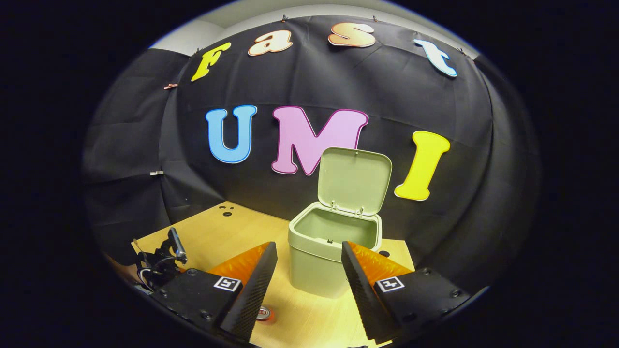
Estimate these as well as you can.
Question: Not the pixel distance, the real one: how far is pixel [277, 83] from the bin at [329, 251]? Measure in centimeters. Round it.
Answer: Straight line: 64 cm.

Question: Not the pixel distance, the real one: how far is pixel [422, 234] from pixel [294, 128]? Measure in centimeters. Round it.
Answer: Straight line: 79 cm.

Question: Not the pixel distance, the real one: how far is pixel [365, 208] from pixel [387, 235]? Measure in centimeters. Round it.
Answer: Straight line: 36 cm.

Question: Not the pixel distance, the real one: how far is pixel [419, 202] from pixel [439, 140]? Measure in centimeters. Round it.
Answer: Straight line: 29 cm.

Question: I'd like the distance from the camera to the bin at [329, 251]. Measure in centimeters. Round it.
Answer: Somewhere near 25 cm.

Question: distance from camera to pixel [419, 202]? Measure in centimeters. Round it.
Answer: Approximately 50 cm.

